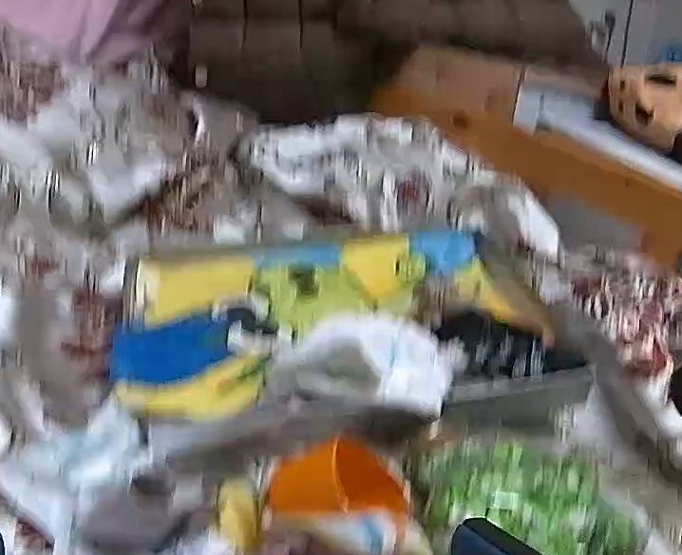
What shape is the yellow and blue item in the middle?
Roughly rectangular
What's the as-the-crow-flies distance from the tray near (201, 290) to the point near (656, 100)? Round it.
0.64 meters
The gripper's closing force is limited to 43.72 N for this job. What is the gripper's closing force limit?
43.72 N
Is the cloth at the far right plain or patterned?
Patterned
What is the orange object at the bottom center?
Cup
